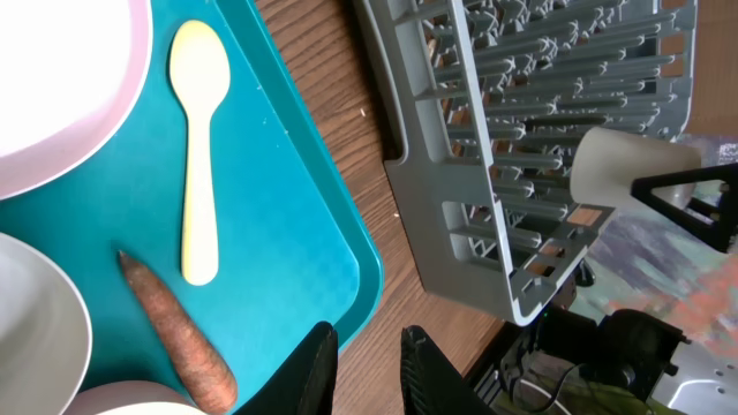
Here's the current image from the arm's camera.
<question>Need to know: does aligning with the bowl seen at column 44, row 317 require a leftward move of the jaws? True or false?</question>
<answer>True.</answer>
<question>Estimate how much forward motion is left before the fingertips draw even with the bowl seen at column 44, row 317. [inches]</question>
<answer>~2.9 inches.</answer>
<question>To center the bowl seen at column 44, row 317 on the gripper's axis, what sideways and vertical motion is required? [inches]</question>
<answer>6.5 inches to the left, 2.4 inches down.</answer>
